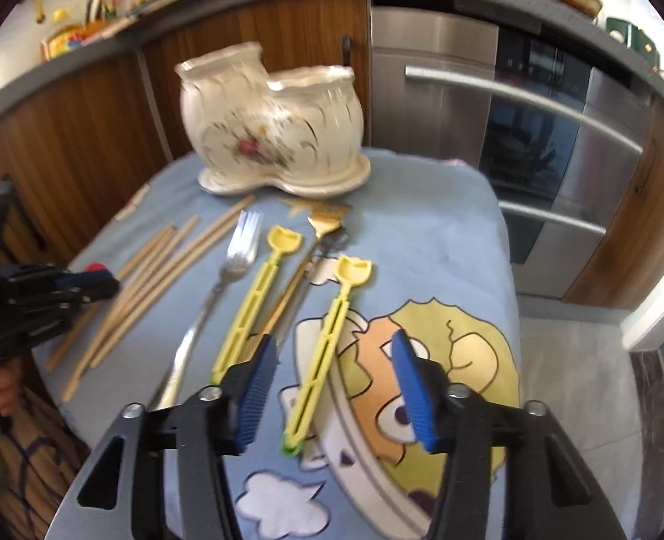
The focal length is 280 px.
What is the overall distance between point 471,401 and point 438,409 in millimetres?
10

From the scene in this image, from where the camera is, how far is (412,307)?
172mm

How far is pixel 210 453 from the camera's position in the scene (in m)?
0.052

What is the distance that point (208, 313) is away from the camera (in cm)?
17.7

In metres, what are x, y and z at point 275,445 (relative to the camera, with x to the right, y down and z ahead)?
(-0.029, 0.089, 0.119)

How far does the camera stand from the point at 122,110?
0.372 meters

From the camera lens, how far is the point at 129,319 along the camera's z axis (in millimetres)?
173

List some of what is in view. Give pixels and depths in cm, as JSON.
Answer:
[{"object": "white floral ceramic holder", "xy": [270, 126], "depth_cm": 19.9}, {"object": "steel oven", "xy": [537, 122], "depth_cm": 32.8}]

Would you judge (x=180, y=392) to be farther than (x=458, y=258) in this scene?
No

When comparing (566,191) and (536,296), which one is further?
(536,296)

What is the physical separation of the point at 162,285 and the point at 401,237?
197 millimetres

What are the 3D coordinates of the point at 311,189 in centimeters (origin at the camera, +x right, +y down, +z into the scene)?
(-1.8, -7.0, 23.4)

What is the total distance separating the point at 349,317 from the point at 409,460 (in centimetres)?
9.3

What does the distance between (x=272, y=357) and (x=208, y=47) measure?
54.2 centimetres

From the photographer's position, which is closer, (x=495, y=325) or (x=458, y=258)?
(x=495, y=325)

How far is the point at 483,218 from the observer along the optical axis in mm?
231

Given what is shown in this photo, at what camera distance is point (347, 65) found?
0.344m

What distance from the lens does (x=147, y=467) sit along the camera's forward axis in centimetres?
4.9
